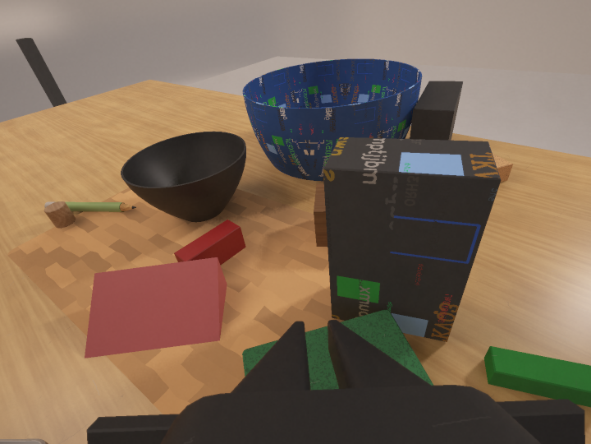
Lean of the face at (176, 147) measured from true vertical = 17 degrees
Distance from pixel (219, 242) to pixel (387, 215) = 19.2 cm
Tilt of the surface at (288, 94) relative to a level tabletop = 81 degrees
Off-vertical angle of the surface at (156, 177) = 29 degrees
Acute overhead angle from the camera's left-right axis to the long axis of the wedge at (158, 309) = 4 degrees
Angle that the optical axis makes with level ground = 37 degrees
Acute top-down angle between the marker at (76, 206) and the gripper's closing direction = 11 degrees
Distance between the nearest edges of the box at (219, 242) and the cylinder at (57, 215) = 22.1 cm
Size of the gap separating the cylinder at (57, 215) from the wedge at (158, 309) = 18.6 cm
